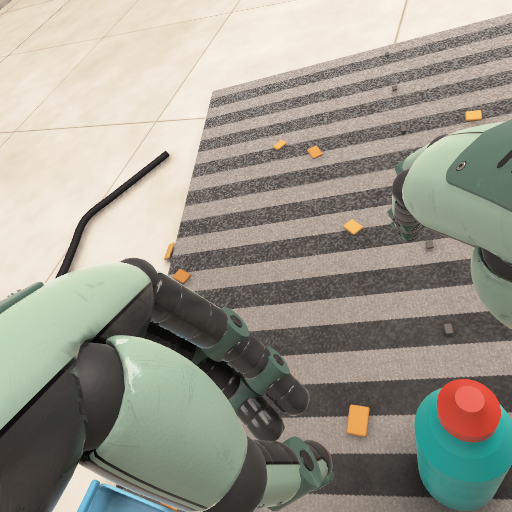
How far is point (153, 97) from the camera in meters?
1.066

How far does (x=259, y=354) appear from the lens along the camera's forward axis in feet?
0.474

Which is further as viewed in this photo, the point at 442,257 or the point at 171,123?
the point at 171,123

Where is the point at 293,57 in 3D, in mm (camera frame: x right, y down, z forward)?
(85, -450, 971)

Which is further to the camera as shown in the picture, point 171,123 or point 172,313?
point 171,123

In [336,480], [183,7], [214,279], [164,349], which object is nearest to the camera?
[164,349]

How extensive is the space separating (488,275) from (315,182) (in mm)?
579

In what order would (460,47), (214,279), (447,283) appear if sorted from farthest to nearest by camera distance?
(460,47) > (214,279) > (447,283)

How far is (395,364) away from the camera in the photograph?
0.469 meters

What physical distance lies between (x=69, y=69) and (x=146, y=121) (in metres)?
0.577

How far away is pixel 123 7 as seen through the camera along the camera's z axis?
5.231 feet

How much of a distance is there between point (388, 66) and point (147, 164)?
0.513m

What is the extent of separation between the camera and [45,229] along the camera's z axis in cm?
85.8

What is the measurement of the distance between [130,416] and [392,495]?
40.6cm

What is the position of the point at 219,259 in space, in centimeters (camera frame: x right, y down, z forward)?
(-5.5, 0.5, 64.6)

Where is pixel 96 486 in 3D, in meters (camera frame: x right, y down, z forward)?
(-0.167, 0.241, 0.447)

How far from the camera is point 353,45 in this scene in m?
0.922

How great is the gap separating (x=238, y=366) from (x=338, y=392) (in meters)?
0.358

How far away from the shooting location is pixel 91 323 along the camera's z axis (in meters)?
0.081

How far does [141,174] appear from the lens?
85.4cm

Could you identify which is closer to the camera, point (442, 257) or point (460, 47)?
point (442, 257)

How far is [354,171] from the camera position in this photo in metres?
0.672

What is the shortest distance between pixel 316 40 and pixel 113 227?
24.80 inches
